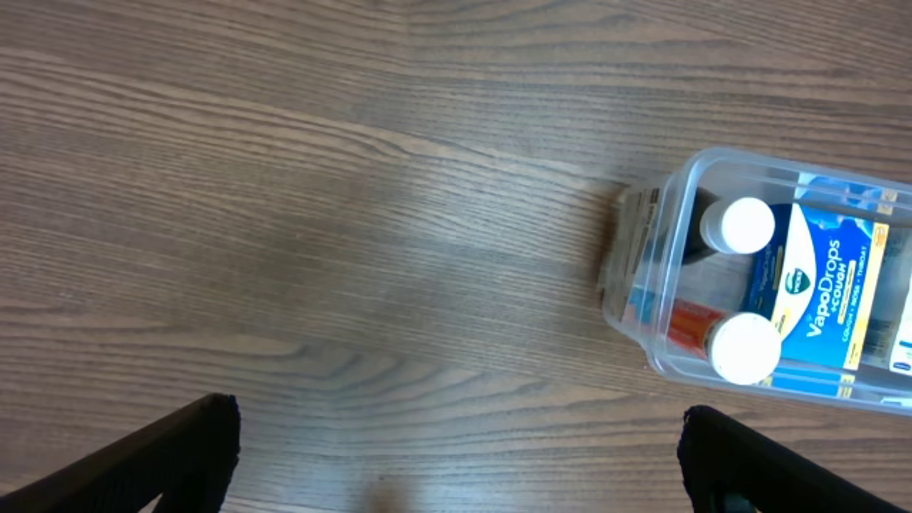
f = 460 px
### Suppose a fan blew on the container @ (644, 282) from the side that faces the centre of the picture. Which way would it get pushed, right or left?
right

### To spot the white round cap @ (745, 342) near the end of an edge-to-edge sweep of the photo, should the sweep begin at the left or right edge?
left

